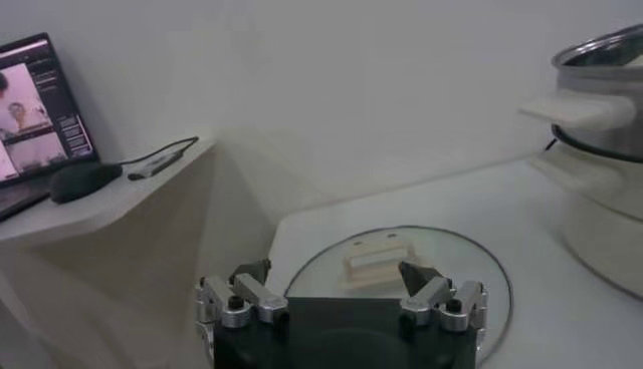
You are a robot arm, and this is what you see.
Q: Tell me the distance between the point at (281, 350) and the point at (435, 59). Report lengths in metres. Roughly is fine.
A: 0.57 m
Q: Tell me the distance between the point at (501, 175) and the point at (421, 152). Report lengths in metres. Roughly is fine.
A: 0.15 m
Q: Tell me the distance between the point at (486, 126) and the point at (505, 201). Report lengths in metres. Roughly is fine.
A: 0.17 m
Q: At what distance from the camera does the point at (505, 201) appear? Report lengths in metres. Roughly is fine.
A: 0.52 m
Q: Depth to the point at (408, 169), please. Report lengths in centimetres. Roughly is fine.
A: 66 cm
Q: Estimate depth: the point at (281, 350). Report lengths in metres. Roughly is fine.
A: 0.13 m
